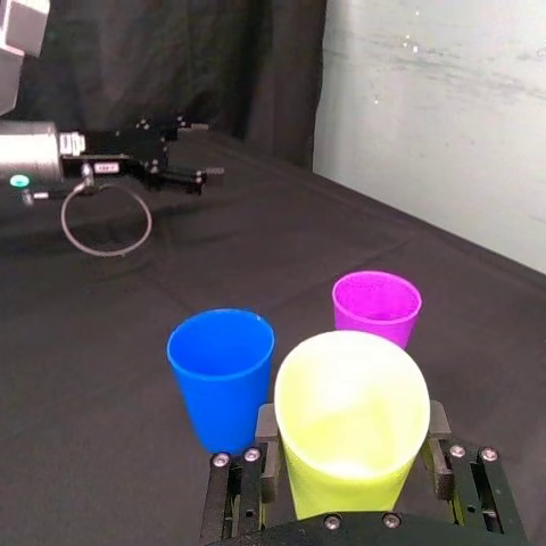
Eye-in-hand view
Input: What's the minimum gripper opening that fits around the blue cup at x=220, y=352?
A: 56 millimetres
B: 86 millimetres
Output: A
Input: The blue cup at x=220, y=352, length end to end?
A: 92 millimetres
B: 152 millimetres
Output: A
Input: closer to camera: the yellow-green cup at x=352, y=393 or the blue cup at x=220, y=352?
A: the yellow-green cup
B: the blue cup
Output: A
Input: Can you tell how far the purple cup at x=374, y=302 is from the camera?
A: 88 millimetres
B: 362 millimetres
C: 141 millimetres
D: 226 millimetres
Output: B
